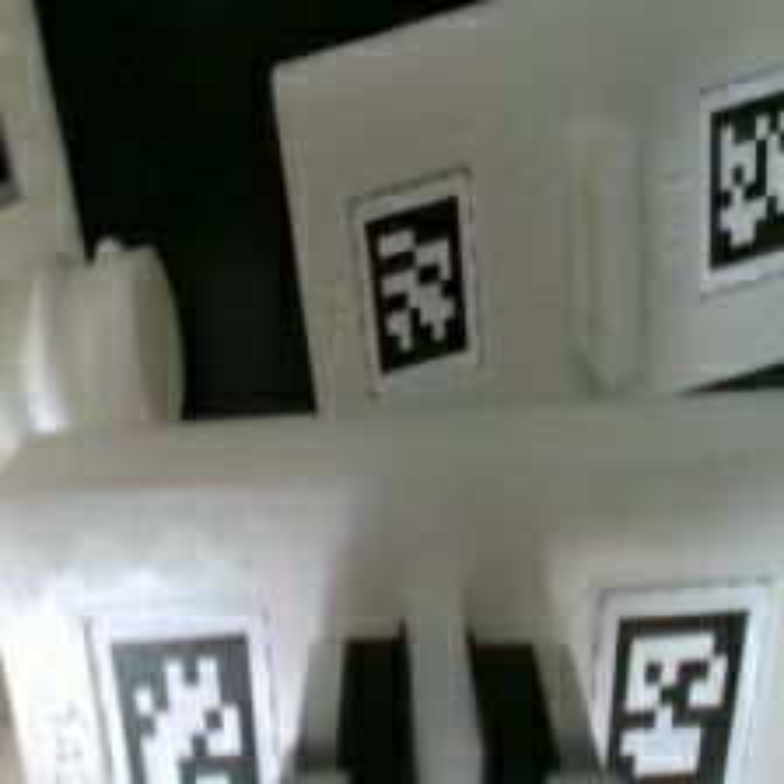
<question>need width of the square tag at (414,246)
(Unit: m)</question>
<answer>0.025 metres</answer>
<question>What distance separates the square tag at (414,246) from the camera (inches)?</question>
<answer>4.7 inches</answer>
